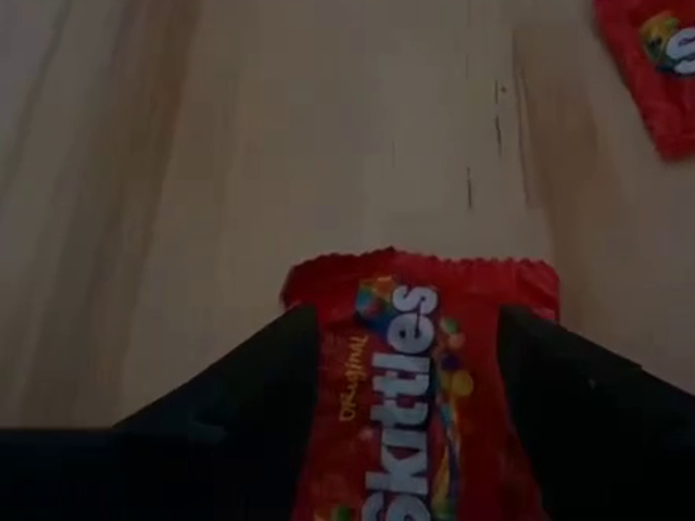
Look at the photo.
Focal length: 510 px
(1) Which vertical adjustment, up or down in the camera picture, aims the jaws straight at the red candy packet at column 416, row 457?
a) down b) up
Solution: a
